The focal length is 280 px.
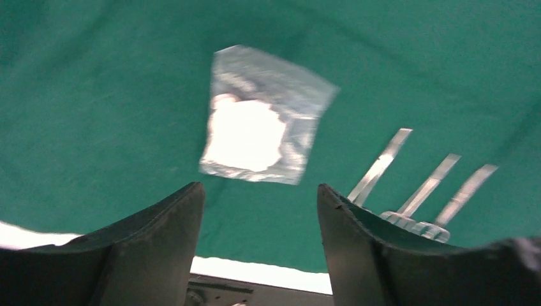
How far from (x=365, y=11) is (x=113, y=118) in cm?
24.3

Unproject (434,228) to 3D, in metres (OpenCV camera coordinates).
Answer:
(0.238, 0.104, 0.393)

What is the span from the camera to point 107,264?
0.204 feet

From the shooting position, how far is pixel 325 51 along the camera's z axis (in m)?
0.249

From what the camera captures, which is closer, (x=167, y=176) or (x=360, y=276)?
(x=360, y=276)

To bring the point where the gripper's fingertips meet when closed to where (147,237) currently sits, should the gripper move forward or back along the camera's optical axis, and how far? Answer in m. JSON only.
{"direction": "back", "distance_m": 0.068}

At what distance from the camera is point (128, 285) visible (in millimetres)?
71

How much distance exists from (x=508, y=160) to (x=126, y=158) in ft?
1.497

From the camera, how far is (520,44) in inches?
10.92

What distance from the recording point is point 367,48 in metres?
0.254

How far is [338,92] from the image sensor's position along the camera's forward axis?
271mm

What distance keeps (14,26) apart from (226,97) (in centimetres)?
16.4

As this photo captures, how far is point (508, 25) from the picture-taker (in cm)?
26.5

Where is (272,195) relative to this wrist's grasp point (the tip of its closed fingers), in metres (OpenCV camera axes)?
(0.009, 0.028, 0.169)

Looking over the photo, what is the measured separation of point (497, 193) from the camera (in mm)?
380

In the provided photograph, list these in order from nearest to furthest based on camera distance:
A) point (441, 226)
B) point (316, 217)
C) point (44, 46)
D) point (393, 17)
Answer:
point (44, 46)
point (393, 17)
point (316, 217)
point (441, 226)

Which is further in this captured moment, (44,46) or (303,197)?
(303,197)

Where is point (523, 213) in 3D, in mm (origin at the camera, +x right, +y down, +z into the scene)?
(383, 85, 410)

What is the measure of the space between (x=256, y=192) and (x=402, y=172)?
17.8 centimetres

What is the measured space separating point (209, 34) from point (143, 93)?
0.077 metres

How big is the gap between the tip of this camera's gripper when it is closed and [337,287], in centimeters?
6.3

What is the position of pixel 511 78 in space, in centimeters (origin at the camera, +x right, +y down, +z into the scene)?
(26.1, -8.5, 29.4)

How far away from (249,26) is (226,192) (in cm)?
16.9

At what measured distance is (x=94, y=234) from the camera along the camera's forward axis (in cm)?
8.0

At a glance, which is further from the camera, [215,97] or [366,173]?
[366,173]

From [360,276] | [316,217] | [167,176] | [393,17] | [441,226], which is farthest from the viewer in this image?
[441,226]

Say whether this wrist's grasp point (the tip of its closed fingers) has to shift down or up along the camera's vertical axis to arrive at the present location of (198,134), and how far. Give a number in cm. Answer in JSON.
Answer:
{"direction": "up", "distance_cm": 3.8}
